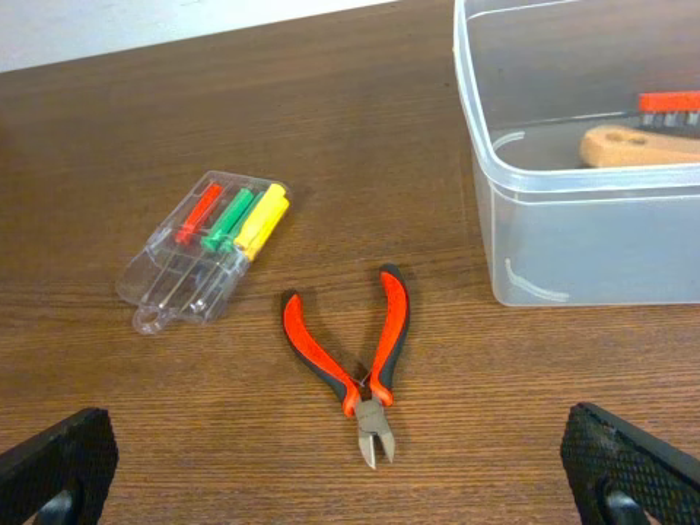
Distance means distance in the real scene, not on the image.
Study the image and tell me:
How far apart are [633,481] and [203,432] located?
205 mm

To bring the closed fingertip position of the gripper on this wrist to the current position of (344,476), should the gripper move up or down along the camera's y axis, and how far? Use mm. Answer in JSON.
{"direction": "down", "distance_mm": 61}

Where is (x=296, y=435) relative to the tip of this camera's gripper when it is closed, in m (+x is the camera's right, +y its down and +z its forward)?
(-0.023, 0.048, 0.130)

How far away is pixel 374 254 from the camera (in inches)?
11.46

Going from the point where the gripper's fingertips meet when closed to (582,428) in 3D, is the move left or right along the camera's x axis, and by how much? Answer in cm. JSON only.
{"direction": "right", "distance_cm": 4.6}

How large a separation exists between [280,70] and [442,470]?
0.406 metres

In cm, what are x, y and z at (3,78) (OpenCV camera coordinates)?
(-45.4, -24.2, 60.7)

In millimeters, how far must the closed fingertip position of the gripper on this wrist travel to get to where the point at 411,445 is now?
131

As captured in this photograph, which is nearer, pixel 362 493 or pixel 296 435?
pixel 362 493

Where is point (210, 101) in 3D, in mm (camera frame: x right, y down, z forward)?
(-136, -157, 459)

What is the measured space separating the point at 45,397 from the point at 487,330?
24.8cm

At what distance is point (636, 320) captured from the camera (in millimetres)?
233

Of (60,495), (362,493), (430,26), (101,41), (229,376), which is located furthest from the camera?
(101,41)

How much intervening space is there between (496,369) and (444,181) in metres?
0.142

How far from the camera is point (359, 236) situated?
0.303 meters

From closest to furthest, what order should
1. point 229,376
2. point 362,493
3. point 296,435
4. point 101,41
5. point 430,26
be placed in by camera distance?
point 362,493, point 296,435, point 229,376, point 430,26, point 101,41

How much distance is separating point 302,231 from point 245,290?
5.6cm

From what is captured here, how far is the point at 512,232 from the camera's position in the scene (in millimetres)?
200

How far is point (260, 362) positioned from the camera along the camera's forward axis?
25.5 cm

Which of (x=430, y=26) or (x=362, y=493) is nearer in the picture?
(x=362, y=493)

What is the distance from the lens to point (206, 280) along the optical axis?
0.290 meters

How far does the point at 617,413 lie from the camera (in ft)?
0.676

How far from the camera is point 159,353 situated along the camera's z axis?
10.63 inches

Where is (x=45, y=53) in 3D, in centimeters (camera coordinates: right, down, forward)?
(-39.7, -27.3, 60.6)

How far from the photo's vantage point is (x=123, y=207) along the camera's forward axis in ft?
1.214

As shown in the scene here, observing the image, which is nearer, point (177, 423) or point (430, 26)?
point (177, 423)
